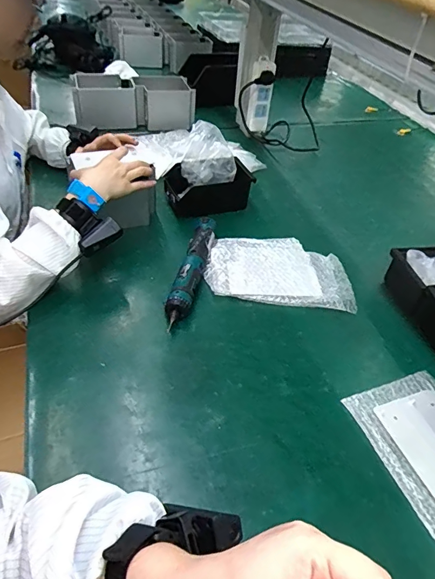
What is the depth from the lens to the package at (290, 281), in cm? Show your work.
Edge pixels: (204, 273), (353, 290)
Real size parallel to the image plane ≈ 28.0 cm
Size in pixels = √((353 − 204)² + (290 − 273)²) = 150 px
Focal length ≈ 400 px
Distance from the camera = focal length × real size / size in pixels = 400 × 28.0 / 150 = 74.7 cm
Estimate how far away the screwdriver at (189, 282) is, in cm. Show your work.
Edge pixels: (212, 219), (168, 332)
Real size parallel to the image plane ≈ 21.4 cm
Size in pixels = √((212 − 168)² + (332 − 219)²) = 121 px
Distance from the camera = focal length × real size / size in pixels = 400 × 21.4 / 121 = 70.7 cm
